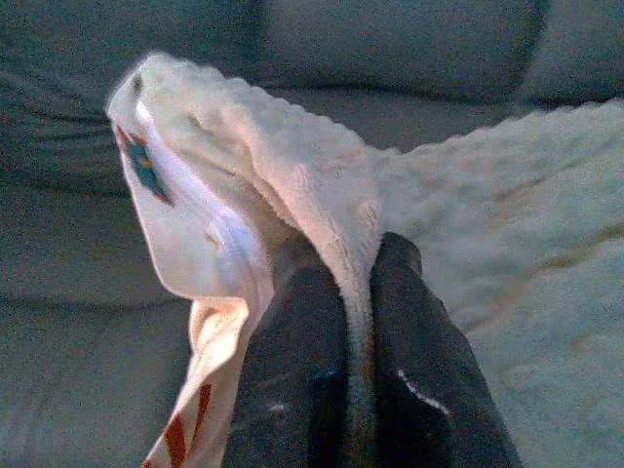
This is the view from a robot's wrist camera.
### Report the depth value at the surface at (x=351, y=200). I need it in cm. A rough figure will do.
9 cm

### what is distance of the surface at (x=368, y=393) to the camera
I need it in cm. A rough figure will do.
6 cm

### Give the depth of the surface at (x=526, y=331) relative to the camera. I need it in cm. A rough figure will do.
9 cm

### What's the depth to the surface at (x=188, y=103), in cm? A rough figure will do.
13 cm

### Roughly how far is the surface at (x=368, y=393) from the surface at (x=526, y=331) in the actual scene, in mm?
47 mm

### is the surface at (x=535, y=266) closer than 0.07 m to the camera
No

